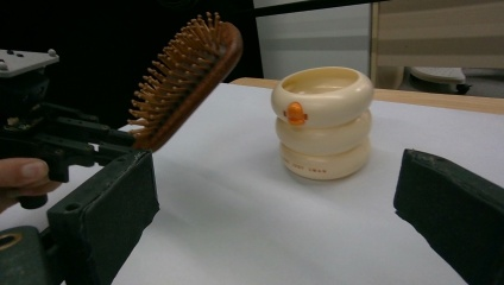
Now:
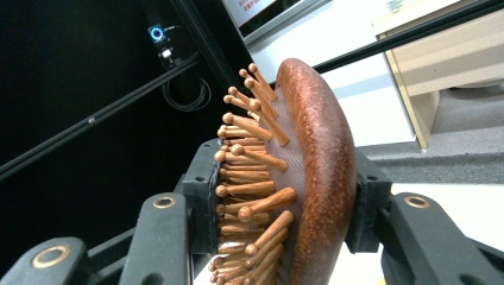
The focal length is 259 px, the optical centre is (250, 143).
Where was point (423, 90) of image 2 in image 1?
[390, 63]
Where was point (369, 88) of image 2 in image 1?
[346, 46]
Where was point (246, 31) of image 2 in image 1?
out of view
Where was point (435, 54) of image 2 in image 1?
[412, 30]
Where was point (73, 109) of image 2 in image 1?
out of view
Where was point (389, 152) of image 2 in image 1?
hidden
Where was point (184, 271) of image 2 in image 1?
on the gripper
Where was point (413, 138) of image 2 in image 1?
hidden
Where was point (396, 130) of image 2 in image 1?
hidden
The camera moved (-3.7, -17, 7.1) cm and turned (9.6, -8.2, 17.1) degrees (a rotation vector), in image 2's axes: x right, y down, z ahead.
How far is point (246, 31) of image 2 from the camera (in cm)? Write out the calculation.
In image 1: out of view, so can't triangulate
Estimated depth: about 150.9 cm
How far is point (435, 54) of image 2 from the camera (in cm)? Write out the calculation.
In image 1: (412, 30)
Lens distortion: small
With the camera's turn undone = (412, 30) rotated by (-9.6, 8.2, -17.1) degrees = (417, 22)
Disparity in y = 22 - 54 = -32 px
Pixels from centre = 22 - 143 = -121 px
Depth = (focal length * move down - pixels from centre * move ahead) / disparity = (259 * (-17) - (-121) * 7.1) / (-32) = (-4403 - (-859.1)) / (-32) = -3543.9 / (-32) = 110.7 cm
